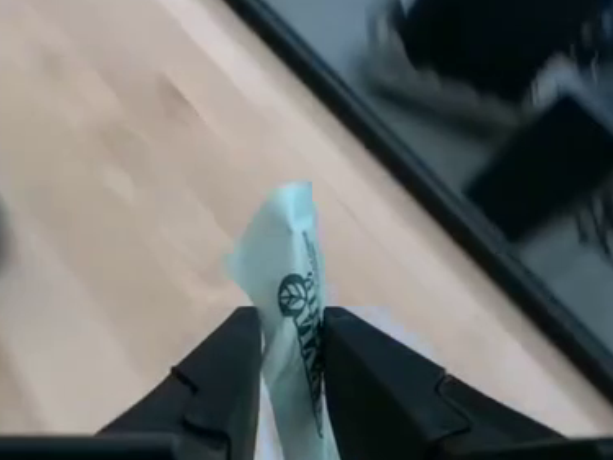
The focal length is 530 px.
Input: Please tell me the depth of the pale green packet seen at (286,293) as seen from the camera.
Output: 108 millimeters
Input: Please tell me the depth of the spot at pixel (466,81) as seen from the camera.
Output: 2305 millimeters
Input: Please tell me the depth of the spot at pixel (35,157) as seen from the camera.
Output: 289 millimeters
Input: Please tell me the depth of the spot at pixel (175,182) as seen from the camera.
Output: 326 millimeters
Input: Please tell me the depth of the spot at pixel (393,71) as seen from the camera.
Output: 2168 millimeters
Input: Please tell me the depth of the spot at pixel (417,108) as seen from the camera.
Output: 2219 millimeters
